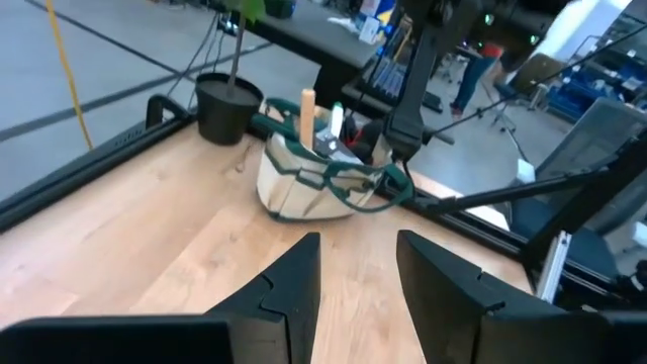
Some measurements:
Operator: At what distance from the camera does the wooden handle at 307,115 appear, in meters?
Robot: It's about 0.401 m away.
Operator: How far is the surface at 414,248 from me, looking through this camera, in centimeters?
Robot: About 9.0 cm from the camera.
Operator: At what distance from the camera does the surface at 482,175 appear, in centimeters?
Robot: Around 310.1 cm.
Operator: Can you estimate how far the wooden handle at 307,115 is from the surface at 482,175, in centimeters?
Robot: The distance is about 309.3 cm.
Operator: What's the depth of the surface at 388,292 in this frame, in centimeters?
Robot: Roughly 47.6 cm.
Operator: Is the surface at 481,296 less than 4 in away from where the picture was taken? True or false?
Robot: True.
